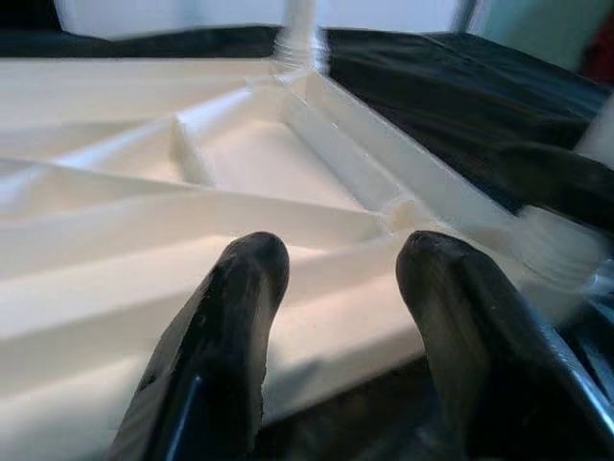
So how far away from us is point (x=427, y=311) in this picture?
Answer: Approx. 8.4 cm.
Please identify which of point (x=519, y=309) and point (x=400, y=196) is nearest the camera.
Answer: Point (x=519, y=309).
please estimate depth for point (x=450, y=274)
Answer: Approx. 7.5 cm.
